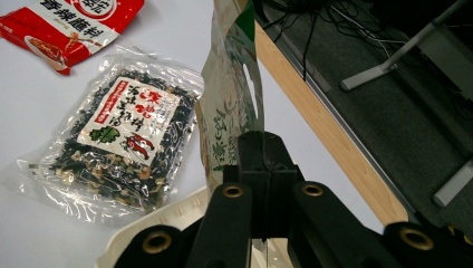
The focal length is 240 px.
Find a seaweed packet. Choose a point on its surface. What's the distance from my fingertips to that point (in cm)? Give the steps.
Where the fingertips would meet: at (255, 148), depth ≈ 11.2 cm
Seaweed packet: at (104, 171), depth ≈ 30.8 cm
Ahead = object depth − fingertip depth = 30.8 − 11.2 = 19.6 cm
Right of the fingertips ≈ -17.7 cm
Down from the fingertips ≈ 4.1 cm
Total distance = √(ahead² + right² + down²) = √(19.6² + (-17.7)² + 4.1²) = 26.7 cm
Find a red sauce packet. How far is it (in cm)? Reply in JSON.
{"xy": [63, 29], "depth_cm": 39.2}
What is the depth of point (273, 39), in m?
1.482
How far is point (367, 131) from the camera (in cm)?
136.0
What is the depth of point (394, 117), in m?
1.447
